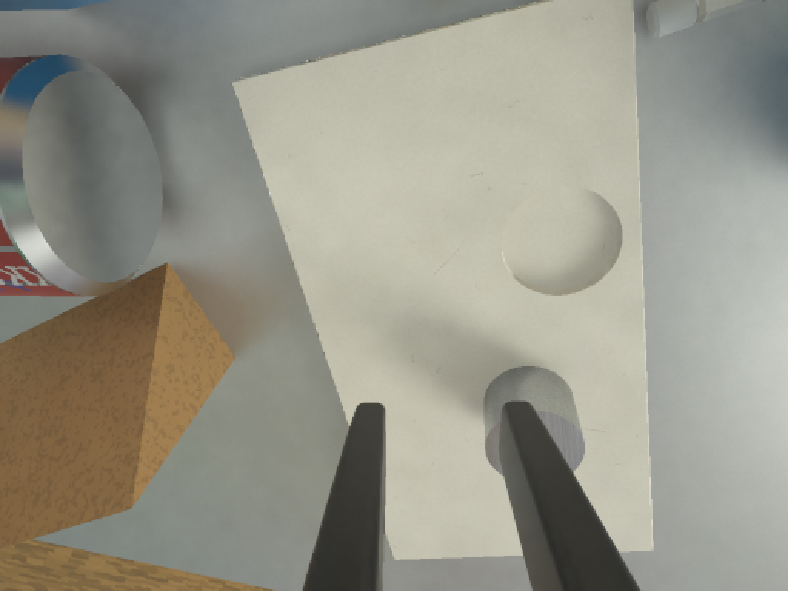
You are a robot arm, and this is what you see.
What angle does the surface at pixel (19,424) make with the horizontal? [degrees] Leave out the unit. 59
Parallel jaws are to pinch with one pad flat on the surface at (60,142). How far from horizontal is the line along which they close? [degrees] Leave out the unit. 0
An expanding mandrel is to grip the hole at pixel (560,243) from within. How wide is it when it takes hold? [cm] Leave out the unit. 3.7
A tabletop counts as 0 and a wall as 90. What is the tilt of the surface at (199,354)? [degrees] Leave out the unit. 90
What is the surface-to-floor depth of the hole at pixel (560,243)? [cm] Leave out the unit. 0.4
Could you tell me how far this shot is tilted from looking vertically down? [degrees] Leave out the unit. 29
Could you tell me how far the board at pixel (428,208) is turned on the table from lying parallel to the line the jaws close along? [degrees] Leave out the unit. 78
